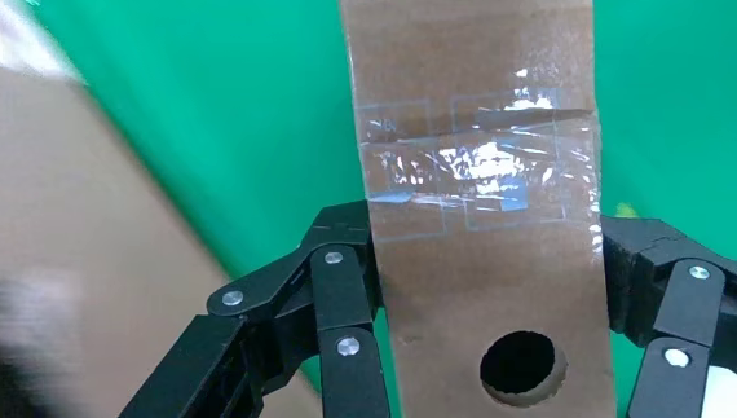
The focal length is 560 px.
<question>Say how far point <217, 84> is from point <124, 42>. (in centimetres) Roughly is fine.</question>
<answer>7 cm</answer>
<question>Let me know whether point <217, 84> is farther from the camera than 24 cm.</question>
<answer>Yes</answer>
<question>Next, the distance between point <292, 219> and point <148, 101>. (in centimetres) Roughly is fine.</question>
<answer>14 cm</answer>
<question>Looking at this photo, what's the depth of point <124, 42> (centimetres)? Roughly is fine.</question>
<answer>43 cm</answer>
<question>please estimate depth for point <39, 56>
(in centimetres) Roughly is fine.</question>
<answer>44 cm</answer>
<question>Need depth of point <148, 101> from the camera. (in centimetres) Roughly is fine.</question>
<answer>44 cm</answer>
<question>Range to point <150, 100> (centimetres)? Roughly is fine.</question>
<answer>44 cm</answer>
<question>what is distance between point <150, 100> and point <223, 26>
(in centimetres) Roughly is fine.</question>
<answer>8 cm</answer>
